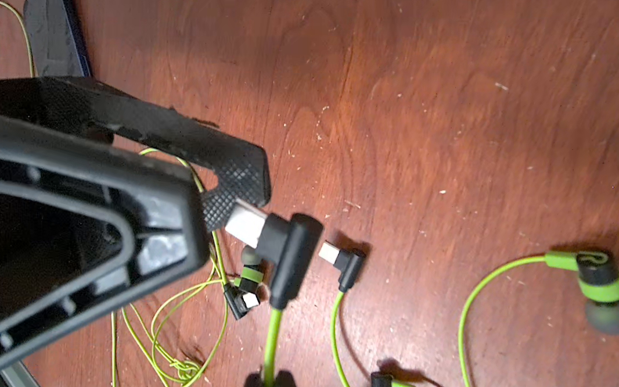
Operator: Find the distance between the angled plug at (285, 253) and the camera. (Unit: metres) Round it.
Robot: About 0.09m.
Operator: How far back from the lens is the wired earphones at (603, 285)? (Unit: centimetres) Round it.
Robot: About 13cm.
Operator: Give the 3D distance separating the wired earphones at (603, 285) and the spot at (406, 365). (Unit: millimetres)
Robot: About 81mm.
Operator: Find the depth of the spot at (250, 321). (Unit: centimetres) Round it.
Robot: About 23cm.
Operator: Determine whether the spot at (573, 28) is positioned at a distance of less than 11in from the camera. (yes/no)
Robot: Yes.
